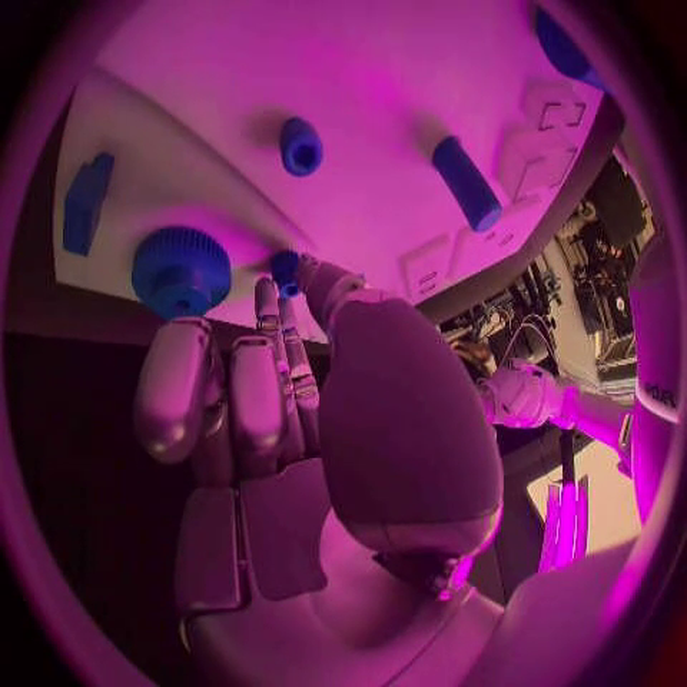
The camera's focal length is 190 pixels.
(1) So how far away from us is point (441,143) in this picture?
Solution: 6.4 cm
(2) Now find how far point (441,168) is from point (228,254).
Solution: 12.1 cm
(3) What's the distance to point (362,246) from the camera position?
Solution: 13.5 cm
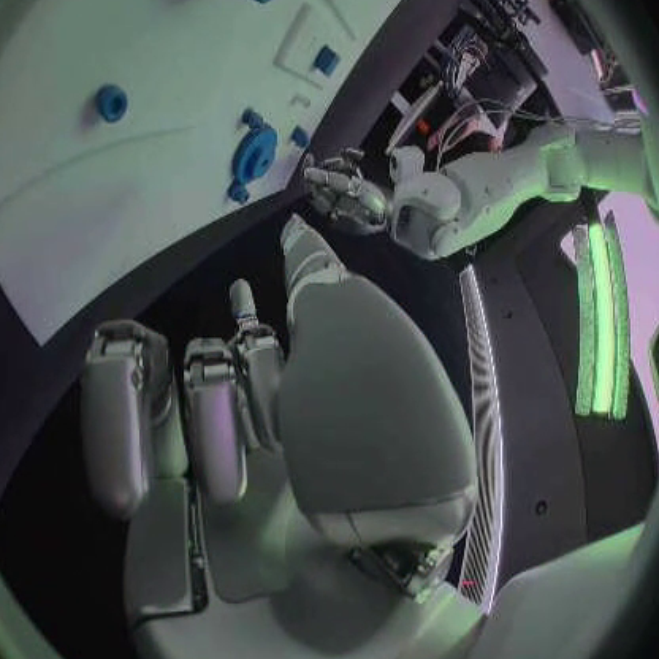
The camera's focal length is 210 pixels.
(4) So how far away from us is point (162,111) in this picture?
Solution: 7.3 cm
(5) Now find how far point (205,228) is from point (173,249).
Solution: 5.2 cm
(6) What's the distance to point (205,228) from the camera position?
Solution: 23.3 cm
